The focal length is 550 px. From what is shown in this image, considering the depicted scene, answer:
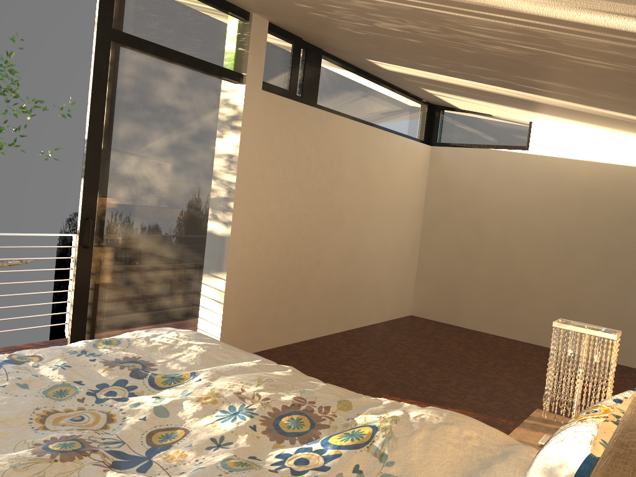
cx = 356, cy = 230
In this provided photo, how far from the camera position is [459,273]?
610cm

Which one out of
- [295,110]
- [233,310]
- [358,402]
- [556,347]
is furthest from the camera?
[295,110]

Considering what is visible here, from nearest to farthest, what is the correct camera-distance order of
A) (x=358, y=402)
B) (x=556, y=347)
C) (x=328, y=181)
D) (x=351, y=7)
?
(x=358, y=402) → (x=556, y=347) → (x=351, y=7) → (x=328, y=181)

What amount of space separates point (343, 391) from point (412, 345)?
10.4 feet

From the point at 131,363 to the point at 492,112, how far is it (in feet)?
15.7

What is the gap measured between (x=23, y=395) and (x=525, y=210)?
16.4ft

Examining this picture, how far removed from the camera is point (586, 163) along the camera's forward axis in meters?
5.39

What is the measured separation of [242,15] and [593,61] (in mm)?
2289

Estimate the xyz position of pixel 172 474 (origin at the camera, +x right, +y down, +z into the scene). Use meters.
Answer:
(-0.42, 0.56, 1.26)

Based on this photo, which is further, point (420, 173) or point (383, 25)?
point (420, 173)

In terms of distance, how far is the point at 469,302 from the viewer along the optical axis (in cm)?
603

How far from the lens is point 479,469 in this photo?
1.40m

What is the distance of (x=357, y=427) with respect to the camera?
1.50 meters

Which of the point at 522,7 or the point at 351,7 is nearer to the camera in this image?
the point at 522,7

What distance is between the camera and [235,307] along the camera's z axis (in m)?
4.02

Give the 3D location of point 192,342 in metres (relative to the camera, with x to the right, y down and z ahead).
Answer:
(-0.67, 0.46, 2.24)

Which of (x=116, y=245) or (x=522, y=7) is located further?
(x=116, y=245)

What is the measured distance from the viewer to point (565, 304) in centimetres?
548

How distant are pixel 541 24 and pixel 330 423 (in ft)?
6.43

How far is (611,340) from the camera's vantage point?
2.12m

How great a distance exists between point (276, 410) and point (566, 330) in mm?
1240

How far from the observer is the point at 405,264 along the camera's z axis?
6.15 meters

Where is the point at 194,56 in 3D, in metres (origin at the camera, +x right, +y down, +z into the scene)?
(-1.03, -1.10, 3.49)
